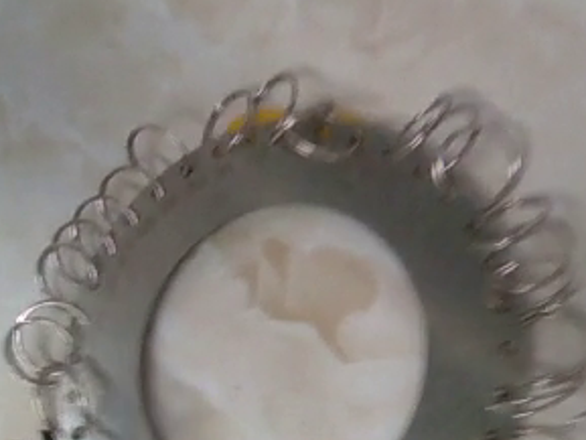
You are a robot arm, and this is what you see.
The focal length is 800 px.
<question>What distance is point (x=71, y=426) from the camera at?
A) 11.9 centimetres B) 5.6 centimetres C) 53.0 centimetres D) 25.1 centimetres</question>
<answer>D</answer>
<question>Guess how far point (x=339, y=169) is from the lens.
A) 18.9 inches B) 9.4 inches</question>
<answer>B</answer>
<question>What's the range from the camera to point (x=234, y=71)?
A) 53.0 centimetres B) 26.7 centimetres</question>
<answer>B</answer>
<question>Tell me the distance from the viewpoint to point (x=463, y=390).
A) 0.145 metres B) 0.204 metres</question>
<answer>B</answer>
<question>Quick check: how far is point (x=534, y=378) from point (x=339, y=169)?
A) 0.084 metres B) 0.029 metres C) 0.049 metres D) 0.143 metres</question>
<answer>A</answer>
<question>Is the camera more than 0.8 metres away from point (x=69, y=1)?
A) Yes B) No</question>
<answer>B</answer>
